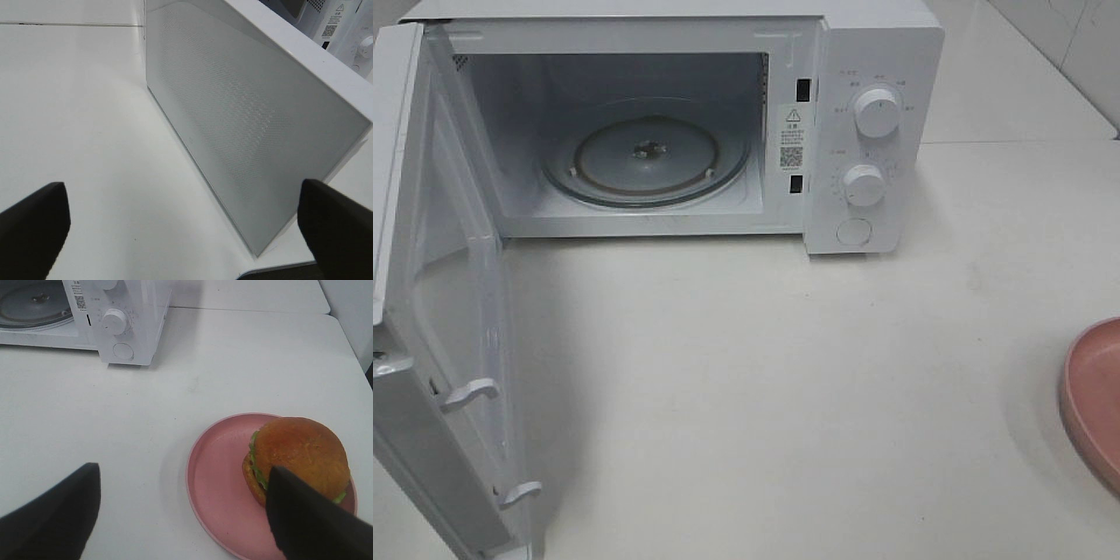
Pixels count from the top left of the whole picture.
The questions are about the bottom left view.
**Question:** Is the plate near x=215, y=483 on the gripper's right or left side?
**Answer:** My answer: right.

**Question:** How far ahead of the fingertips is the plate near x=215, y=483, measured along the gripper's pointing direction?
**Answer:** 21.3 centimeters forward.

